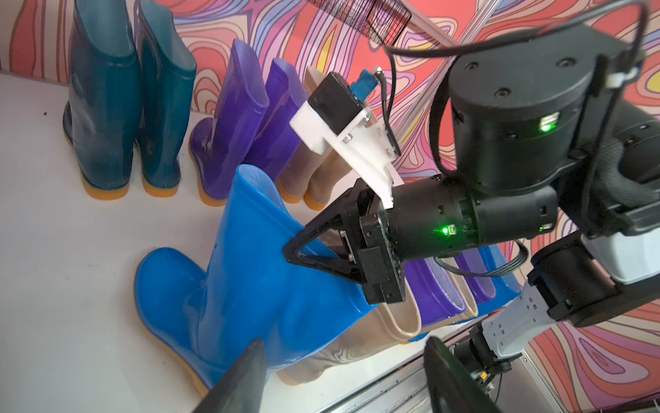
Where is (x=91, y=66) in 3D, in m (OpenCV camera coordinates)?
(-0.267, -0.148, 0.309)

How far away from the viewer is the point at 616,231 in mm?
153

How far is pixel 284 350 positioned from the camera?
0.260m

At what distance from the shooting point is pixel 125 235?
455mm

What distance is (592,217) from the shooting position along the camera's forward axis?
157 millimetres

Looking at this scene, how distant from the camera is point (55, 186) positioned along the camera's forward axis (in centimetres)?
45.2

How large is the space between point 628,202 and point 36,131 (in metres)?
0.787

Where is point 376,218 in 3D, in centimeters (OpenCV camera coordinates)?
(3.0, 0.7, 16.4)

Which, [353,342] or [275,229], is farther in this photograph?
[353,342]

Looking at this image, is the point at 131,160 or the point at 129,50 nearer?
the point at 129,50

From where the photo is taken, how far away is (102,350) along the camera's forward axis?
1.172 ft

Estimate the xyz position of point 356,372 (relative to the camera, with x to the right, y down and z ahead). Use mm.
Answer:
(50, 289, 486)

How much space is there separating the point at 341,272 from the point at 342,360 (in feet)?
0.565

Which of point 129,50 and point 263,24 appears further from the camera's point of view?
point 263,24

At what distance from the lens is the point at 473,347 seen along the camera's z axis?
1.730ft

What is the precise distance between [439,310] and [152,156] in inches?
20.20

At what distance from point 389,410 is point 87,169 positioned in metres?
0.634

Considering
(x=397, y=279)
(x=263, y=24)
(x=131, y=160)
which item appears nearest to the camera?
(x=397, y=279)

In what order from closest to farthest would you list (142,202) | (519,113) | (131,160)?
(519,113)
(131,160)
(142,202)

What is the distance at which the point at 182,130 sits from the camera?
0.434 m

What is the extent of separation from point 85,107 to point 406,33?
0.842 m

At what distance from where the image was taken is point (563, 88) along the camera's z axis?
105 mm

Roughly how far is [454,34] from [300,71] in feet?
1.884
